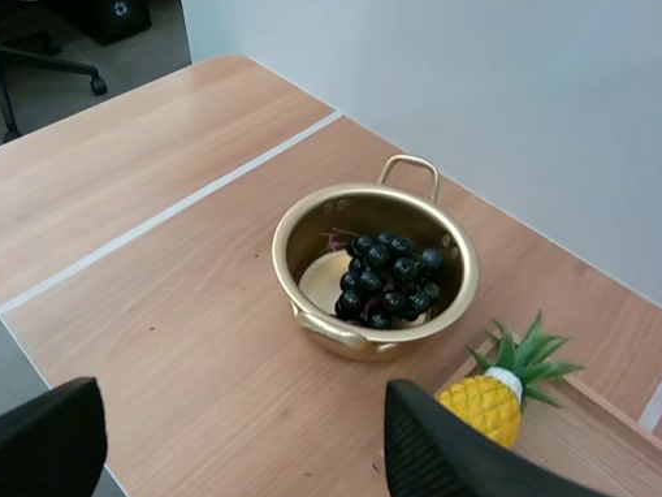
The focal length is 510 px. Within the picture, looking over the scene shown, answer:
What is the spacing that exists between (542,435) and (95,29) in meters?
2.213

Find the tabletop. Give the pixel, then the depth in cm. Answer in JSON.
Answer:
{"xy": [142, 285], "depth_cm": 45.2}

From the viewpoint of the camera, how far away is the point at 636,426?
0.381 metres

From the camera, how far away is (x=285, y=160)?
1.915 ft

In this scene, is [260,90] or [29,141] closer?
[29,141]

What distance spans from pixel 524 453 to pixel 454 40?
14.51 inches

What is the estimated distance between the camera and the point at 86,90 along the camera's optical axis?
5.882 ft

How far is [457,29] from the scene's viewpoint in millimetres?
482

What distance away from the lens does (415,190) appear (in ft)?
1.863

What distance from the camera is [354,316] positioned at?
39.8 cm

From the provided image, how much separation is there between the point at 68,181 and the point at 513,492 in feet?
1.869

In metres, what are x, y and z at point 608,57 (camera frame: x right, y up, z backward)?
(0.215, 0.149, -0.407)

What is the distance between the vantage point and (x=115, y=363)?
399 mm

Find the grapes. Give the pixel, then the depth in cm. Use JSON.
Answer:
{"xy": [386, 279], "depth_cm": 40.5}

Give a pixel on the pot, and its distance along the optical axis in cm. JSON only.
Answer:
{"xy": [301, 228], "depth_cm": 44.0}

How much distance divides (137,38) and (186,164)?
1.798 metres

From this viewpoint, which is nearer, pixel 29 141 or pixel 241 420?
pixel 241 420

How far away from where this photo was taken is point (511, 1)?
435 mm

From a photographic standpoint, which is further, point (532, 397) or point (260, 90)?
point (260, 90)

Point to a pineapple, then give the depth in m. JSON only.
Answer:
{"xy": [483, 407], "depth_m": 0.333}

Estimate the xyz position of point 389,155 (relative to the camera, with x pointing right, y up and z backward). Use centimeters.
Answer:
(6.8, 11.0, -60.4)
